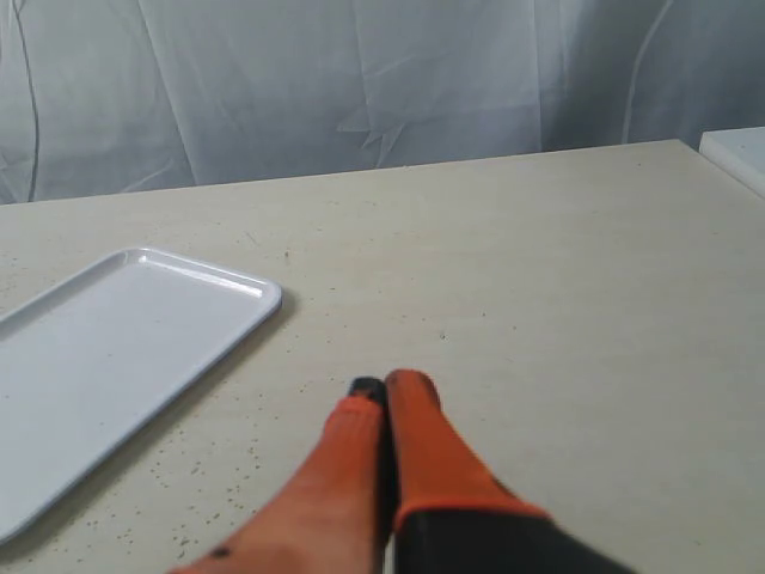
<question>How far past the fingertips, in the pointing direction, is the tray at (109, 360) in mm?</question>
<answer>257</answer>
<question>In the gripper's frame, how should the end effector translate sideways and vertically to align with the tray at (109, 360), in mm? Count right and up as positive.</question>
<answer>-183, -129</answer>
